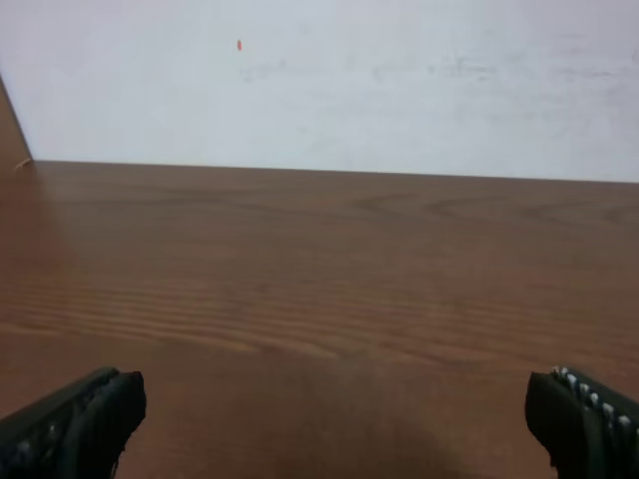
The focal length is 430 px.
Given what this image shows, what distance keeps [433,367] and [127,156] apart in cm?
55.0

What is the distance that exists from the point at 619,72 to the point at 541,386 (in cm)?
57.0

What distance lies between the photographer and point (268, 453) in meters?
0.258

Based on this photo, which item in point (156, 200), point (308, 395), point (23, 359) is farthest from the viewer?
point (156, 200)

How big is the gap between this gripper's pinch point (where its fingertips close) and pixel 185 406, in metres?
0.226

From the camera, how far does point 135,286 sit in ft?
1.314

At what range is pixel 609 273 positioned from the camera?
39.6 centimetres

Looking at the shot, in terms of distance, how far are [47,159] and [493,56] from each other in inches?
25.76

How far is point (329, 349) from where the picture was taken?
0.327 meters

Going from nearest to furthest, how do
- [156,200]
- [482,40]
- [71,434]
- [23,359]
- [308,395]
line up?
1. [71,434]
2. [308,395]
3. [23,359]
4. [482,40]
5. [156,200]

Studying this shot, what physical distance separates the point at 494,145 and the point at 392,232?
0.217m

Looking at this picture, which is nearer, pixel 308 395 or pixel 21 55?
pixel 308 395

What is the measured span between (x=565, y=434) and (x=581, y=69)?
22.05 inches

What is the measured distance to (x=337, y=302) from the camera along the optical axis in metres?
0.372

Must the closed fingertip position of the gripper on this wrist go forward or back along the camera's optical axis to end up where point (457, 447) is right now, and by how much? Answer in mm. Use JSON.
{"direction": "forward", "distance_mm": 160}

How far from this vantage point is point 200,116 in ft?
1.988

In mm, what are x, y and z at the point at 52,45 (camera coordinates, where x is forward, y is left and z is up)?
(584, 353, 257)

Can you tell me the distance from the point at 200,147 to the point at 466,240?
1.296 ft

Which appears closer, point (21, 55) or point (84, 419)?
point (84, 419)

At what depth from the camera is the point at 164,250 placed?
452 millimetres

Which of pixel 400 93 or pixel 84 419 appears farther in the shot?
pixel 400 93

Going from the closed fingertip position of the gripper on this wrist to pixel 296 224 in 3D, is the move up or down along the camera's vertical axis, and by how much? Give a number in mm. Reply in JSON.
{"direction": "up", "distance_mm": 51}

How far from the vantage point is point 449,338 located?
1.090 feet

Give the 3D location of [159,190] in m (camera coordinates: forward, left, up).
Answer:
(0.579, 0.210, 0.064)

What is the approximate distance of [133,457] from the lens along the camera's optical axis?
259 mm

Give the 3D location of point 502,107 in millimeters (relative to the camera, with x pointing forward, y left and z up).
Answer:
(541, -234, 169)

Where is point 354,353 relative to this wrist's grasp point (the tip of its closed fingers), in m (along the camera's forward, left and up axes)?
(0.227, -0.023, -0.051)
